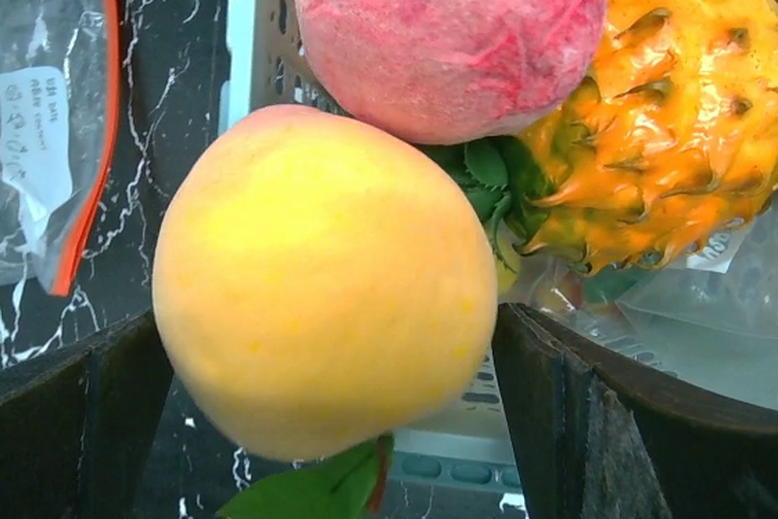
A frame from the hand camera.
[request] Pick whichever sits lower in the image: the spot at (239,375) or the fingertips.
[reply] the spot at (239,375)
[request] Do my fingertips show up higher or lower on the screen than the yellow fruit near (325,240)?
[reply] lower
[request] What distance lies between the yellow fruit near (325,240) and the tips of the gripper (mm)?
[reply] 54
